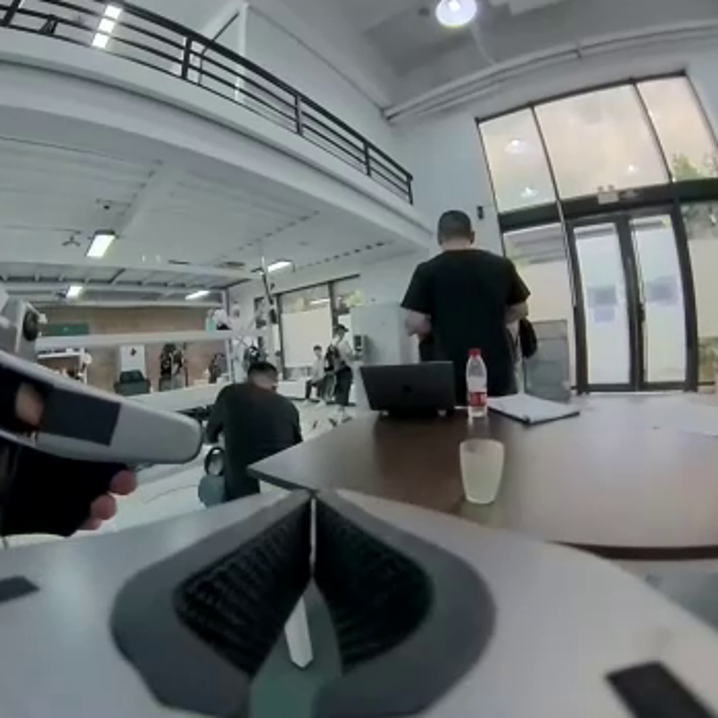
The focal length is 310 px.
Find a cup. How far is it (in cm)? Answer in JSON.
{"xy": [481, 457], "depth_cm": 46.4}
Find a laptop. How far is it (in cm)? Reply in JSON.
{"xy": [403, 390], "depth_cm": 98.2}
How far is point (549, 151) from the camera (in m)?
3.306
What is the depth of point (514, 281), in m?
1.272
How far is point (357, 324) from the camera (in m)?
4.517
